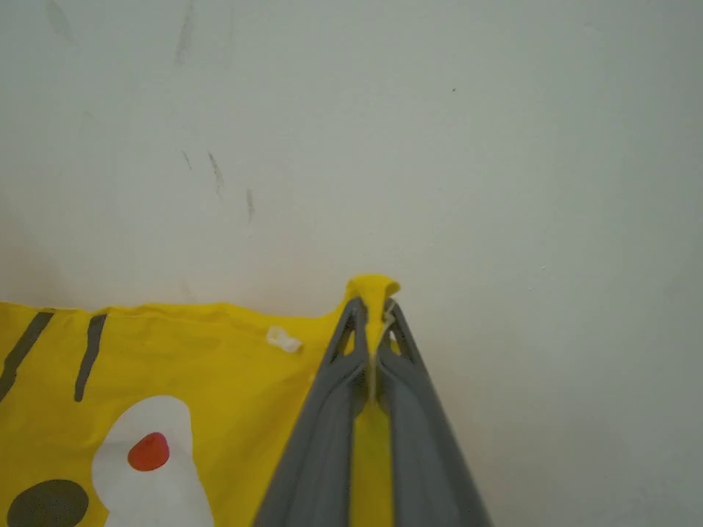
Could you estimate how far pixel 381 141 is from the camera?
18.7cm

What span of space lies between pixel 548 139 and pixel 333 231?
0.116m

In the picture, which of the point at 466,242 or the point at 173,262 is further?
the point at 173,262

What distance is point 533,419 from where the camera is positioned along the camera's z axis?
187 millimetres

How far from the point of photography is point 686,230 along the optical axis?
0.158m

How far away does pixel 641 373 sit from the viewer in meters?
0.165

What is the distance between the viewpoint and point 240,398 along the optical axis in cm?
19.0

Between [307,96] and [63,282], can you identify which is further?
[63,282]

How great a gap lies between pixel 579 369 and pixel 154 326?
8.90 inches

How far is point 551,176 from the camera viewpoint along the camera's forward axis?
0.172 meters

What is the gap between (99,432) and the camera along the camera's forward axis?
0.214 metres

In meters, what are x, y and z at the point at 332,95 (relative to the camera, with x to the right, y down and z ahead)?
(-0.010, -0.088, 0.188)

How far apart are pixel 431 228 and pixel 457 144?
45 millimetres

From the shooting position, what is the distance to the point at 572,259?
0.560ft

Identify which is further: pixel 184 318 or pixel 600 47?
pixel 184 318

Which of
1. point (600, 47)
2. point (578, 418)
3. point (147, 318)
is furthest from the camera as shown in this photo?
point (147, 318)

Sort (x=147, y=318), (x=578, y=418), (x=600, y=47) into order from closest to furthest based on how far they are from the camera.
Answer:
(x=600, y=47) → (x=578, y=418) → (x=147, y=318)

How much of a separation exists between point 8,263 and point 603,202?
13.30 inches

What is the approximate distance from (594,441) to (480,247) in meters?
0.127

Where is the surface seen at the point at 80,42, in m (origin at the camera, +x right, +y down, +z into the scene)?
(-0.150, -0.123, 0.201)

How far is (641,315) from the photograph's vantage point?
163mm

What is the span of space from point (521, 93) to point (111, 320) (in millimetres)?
252

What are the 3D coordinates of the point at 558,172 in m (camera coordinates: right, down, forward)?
(0.103, -0.045, 0.171)
